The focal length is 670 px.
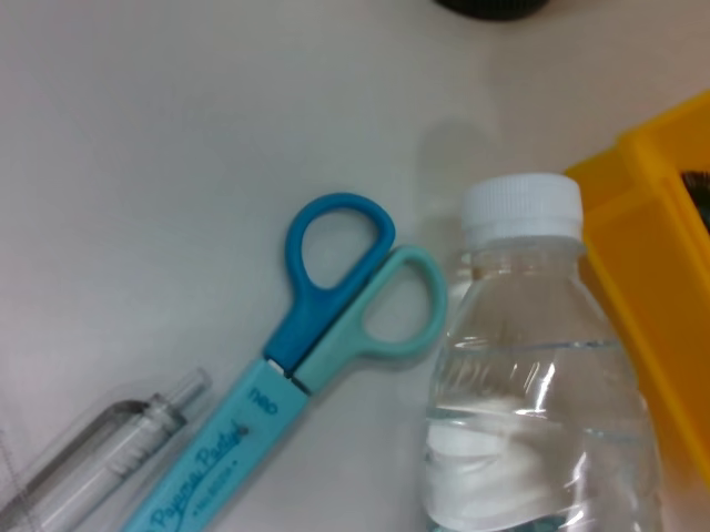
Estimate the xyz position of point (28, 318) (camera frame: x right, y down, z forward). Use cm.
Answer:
(-8.0, 1.2, 16.2)

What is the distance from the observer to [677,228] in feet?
0.583

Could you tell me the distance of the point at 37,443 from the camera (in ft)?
0.517

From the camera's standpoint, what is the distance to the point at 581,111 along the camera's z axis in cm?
23.3

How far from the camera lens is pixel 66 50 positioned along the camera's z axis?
176 mm

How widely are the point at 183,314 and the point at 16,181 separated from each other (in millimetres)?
52

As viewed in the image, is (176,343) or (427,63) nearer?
(176,343)

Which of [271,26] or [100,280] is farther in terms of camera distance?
[271,26]

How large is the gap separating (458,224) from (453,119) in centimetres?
3.4

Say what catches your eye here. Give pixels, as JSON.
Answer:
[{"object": "bottle", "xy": [533, 421]}]

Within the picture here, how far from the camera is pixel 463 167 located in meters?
0.212

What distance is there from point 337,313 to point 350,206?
31 mm

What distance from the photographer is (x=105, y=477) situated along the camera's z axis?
6.13 inches

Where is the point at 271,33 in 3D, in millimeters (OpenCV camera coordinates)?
(-27, -68, 197)

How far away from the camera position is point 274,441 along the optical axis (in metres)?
0.173

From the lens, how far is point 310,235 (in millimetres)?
190

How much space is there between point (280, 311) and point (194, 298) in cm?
2.3
